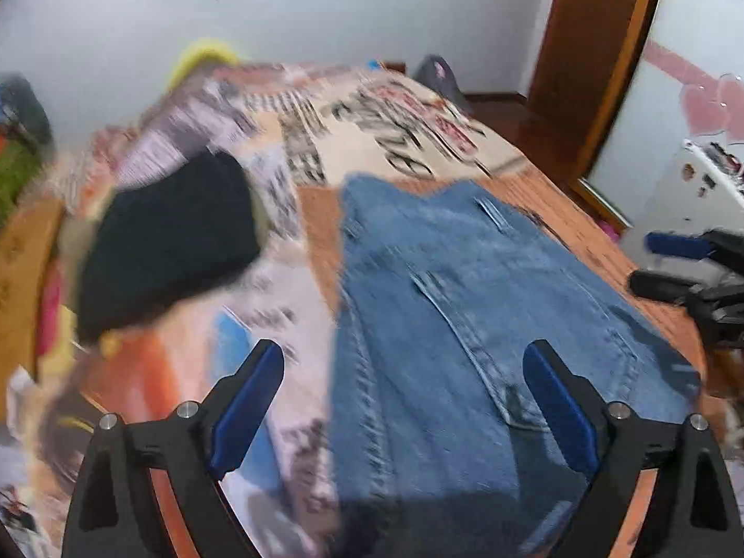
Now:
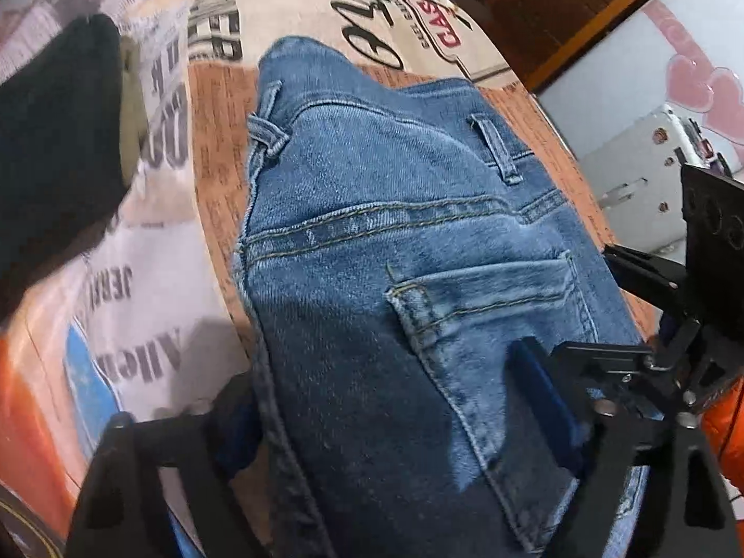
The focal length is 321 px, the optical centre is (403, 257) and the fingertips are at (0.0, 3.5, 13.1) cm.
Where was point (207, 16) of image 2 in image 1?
[297, 154]
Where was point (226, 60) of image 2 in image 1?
[318, 185]
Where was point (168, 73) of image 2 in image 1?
[281, 191]
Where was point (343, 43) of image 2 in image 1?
[388, 165]
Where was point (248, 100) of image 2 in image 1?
[334, 206]
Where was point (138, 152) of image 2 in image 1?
[268, 231]
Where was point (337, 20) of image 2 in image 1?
[381, 151]
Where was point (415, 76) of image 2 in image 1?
[441, 180]
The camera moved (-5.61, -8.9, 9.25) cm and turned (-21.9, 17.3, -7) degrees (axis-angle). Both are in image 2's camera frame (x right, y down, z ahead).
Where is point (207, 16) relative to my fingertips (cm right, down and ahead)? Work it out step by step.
In image 1: (297, 154)
Lens distortion: too large to triangulate
Depth ≈ 16.0 cm
Right of the camera ≈ -15.2 cm
Down from the camera ≈ -18.7 cm
From the fingertips = (right, down, depth) − fingertips = (-15.2, -18.7, 16.0) − (0.0, 3.5, 13.1) = (-15.2, -22.2, 2.9) cm
Between the fingers? no
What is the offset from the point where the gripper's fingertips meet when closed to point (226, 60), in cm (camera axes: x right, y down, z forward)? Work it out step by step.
In image 1: (318, 185)
Lens distortion: too large to triangulate
Depth ≈ 15.9 cm
Right of the camera ≈ -11.7 cm
Down from the camera ≈ -13.0 cm
From the fingertips = (right, down, depth) − fingertips = (-11.7, -13.0, 15.9) − (0.0, 3.5, 13.1) = (-11.7, -16.5, 2.8) cm
Between the fingers? no
